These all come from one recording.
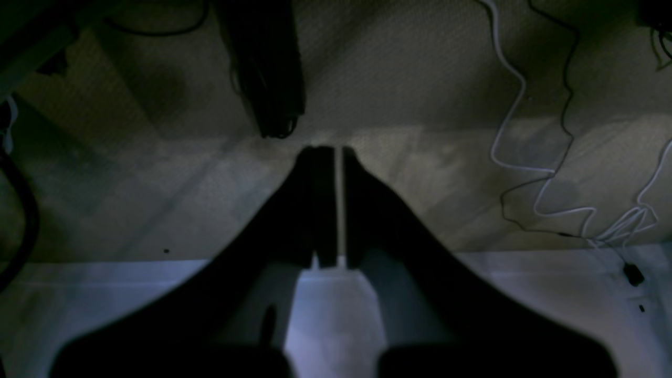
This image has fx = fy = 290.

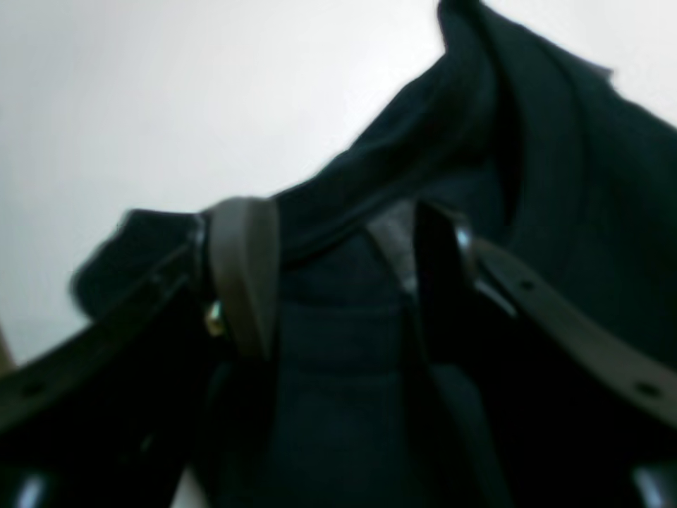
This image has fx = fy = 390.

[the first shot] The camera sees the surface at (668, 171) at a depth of 28.0 inches.
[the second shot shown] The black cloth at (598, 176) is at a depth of 5.2 inches.
